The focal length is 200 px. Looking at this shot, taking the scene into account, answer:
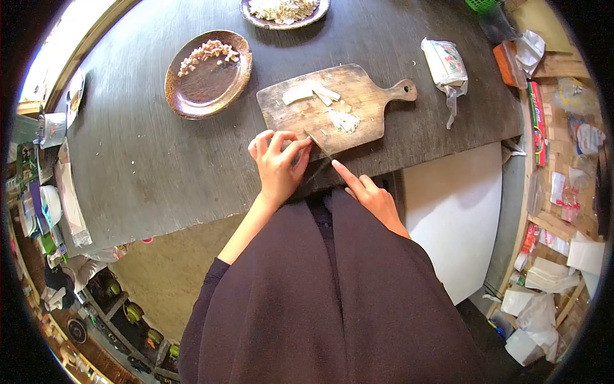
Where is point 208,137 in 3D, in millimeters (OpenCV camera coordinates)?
(-205, -105, 350)

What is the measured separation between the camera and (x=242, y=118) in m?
0.347

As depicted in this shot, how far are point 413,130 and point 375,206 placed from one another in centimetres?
20.9

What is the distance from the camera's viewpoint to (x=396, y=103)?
35.8cm

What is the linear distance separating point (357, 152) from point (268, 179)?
0.181 m

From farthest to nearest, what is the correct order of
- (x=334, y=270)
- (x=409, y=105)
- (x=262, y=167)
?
(x=409, y=105) → (x=262, y=167) → (x=334, y=270)

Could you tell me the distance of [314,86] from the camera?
0.327 m

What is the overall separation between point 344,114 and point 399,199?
0.334 metres

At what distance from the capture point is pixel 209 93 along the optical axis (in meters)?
0.320

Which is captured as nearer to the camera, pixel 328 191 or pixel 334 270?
pixel 334 270

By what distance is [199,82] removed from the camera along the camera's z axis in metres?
0.311

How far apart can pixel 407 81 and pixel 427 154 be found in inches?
6.72

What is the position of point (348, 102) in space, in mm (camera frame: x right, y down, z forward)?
(72, -164, 341)

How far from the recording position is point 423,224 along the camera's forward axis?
528 mm

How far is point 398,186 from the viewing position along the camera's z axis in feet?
1.776

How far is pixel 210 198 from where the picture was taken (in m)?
0.382

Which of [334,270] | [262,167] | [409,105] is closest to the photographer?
[334,270]

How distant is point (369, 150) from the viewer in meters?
0.380

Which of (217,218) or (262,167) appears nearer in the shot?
(262,167)

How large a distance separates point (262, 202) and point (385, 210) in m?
0.214

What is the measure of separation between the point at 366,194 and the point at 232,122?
0.281 metres

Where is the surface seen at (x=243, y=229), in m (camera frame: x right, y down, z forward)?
(-0.125, 0.075, 0.351)

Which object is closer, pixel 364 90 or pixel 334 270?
pixel 334 270
